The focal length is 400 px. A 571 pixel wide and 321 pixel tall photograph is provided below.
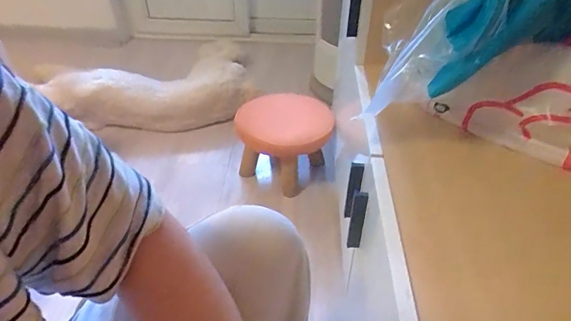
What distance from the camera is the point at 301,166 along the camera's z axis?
117.0 cm

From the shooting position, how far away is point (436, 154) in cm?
58.1

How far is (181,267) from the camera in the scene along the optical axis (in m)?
0.344

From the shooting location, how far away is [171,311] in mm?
348

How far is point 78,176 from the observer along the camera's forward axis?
270 millimetres

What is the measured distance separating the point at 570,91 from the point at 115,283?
0.558m

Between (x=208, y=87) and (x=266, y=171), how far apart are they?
1.519 feet

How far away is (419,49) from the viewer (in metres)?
0.552

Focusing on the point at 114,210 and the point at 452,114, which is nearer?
the point at 114,210

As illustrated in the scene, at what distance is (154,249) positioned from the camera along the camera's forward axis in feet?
1.112

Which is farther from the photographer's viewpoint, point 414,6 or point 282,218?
point 414,6

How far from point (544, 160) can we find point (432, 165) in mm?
149

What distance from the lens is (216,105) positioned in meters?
1.505

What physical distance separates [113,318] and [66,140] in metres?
0.217

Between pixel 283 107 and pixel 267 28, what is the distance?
124.2 cm

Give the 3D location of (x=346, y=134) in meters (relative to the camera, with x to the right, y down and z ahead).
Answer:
(0.183, -0.079, 1.204)

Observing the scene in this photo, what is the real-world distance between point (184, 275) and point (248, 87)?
1311 mm

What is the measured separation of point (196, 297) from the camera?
1.140 feet

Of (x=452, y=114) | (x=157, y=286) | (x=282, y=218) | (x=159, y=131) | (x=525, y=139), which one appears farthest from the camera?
(x=159, y=131)

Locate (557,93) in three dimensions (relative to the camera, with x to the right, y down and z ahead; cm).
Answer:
(34.6, -8.5, 50.7)

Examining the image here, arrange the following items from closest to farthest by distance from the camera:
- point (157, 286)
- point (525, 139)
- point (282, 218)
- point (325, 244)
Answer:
point (157, 286)
point (282, 218)
point (525, 139)
point (325, 244)

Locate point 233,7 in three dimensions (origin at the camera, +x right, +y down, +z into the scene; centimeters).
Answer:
(-30.0, -88.5, 230.4)

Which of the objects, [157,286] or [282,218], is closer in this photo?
[157,286]
